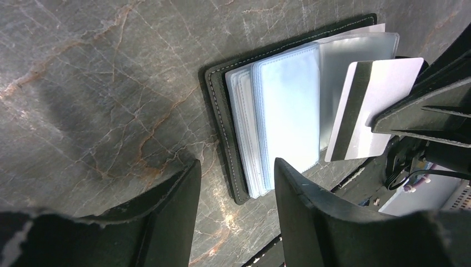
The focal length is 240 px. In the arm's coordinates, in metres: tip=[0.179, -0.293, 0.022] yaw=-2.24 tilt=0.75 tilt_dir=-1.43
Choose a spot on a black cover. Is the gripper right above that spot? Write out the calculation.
Black cover: at (215, 79)
Where the gripper would land: (227, 158)
Offset right in the picture ≈ -0.008 m
Offset up in the picture ≈ 0.051 m
Picture right, in the arm's axes = (cos(yaw), sin(yaw)) = (cos(-2.24), sin(-2.24)) = (-0.620, -0.784)
Picture up, in the arm's axes = (-sin(yaw), cos(yaw)) = (0.784, -0.620)
Move = offset right × picture right + offset up × picture up = -0.008 × (-0.620, -0.784) + 0.051 × (0.784, -0.620) = (0.045, -0.025) m
Goal = tip + move = (0.179, -0.293) + (0.045, -0.025) = (0.224, -0.318) m
Distance to move = √(0.045² + (-0.025)²) = 0.051 m
Lined up (within 0.02 m)? 0.051 ≥ 0.02, so no
